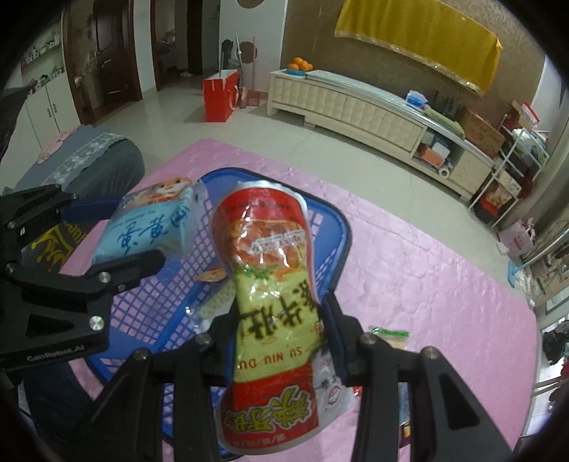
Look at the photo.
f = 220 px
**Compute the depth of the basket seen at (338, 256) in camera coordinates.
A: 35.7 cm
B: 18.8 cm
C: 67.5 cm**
B

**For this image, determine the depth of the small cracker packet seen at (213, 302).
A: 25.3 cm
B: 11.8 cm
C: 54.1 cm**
A

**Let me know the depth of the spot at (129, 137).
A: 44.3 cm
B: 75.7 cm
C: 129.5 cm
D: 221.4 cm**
C

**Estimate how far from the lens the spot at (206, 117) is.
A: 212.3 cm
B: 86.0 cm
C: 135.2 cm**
C

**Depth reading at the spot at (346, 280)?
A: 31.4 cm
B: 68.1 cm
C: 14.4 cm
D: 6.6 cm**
A

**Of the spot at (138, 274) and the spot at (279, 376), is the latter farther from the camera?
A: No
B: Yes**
A

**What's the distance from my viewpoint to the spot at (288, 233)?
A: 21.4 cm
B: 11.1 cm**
B

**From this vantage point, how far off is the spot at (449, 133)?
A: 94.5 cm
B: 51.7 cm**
A

